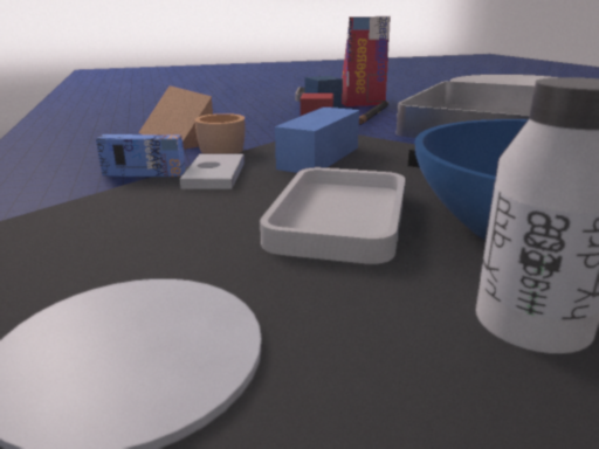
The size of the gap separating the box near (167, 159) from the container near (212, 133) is 4.6 cm.
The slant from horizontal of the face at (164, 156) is 90°.
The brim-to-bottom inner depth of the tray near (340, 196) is 1.0 cm.
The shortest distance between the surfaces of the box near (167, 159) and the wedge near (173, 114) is 7.0 cm.
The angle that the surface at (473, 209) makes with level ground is 56°.
